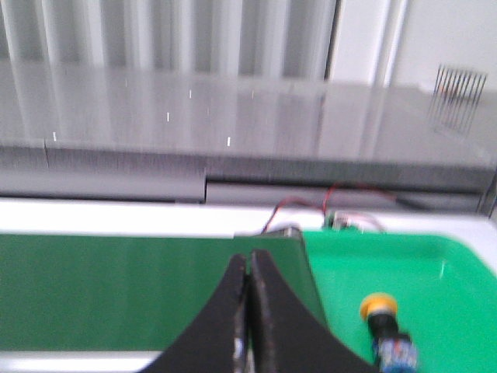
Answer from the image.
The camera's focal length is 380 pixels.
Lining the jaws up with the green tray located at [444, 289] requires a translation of 9.2 in to the right and 8.6 in down.
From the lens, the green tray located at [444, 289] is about 18.4 in away.
